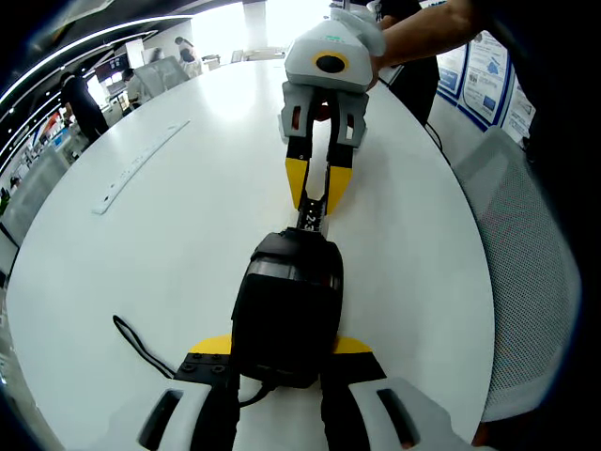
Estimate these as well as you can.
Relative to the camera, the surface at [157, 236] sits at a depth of nineteen centimetres.
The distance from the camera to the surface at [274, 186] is twenty-three centimetres.
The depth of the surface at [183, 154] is twenty-eight centimetres.
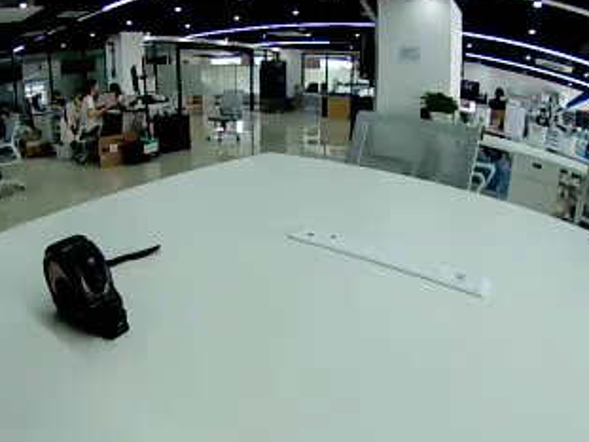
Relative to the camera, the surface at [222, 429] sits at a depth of twenty-five centimetres.
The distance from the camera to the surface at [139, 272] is forty-seven centimetres.
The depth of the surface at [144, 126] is five hundred eight centimetres.
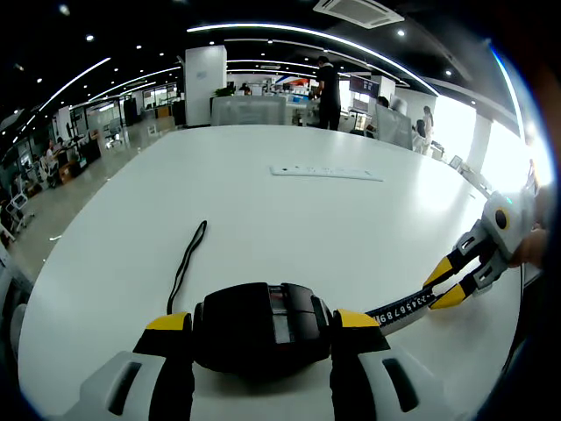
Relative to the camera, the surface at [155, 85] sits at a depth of three hundred eighty-two centimetres.
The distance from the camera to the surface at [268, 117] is one hundred one centimetres.
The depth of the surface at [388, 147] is seventy-six centimetres.
